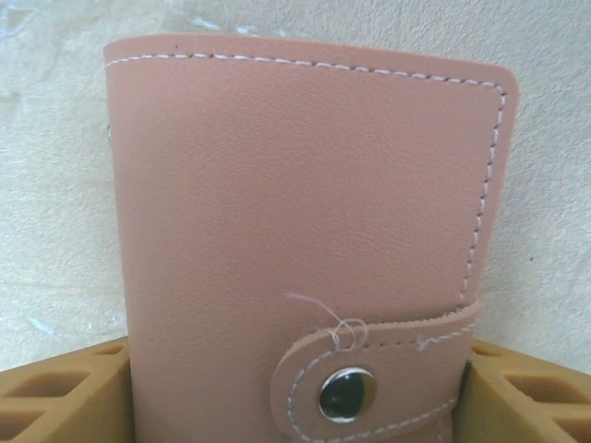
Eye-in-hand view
camera to the spot at x=412, y=268 longer than camera to the spot at x=536, y=355?
no
camera to the card holder located at x=305, y=204 longer than camera to the spot at x=14, y=99?
no
camera to the spot at x=82, y=210 longer than camera to the spot at x=476, y=192?
yes
Can you tell how far the spot at x=563, y=179 is from the camera? Answer in centimeters. Just the number.
8.6
what is distance of the spot at x=21, y=287 to the camera
Answer in centimeters. Just the number.
10.5
